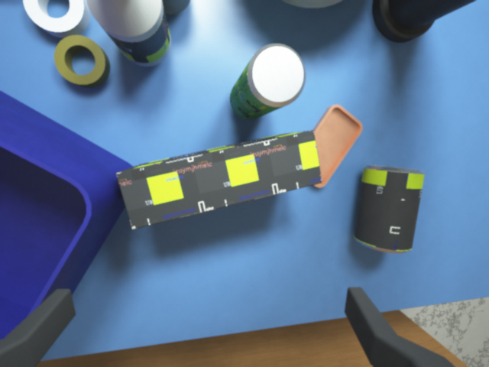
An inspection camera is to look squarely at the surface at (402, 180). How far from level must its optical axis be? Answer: Approx. 70°
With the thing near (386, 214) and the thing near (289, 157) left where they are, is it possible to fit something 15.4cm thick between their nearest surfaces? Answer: Nope
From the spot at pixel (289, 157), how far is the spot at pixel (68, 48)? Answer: Approx. 27.3cm
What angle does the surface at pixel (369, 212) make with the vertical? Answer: Approx. 19°
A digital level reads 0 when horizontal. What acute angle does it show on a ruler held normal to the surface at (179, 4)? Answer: Approx. 1°
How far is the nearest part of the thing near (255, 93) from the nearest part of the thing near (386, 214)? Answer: Approx. 15.5cm
